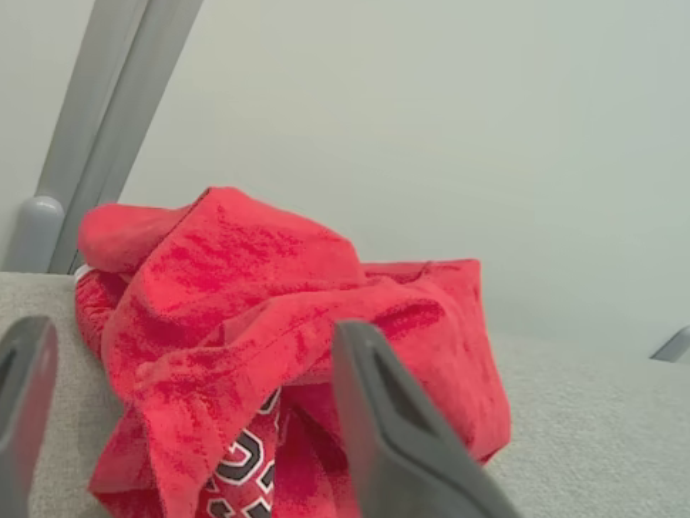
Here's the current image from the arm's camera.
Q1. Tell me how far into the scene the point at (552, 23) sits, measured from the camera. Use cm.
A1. 69.8

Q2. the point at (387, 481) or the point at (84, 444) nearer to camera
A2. point at (387, 481)

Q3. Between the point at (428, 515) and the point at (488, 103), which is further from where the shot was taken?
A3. point at (488, 103)

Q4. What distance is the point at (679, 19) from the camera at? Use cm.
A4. 76.2

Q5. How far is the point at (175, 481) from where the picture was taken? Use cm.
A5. 15.4

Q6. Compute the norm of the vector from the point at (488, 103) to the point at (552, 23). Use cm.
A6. 8.5

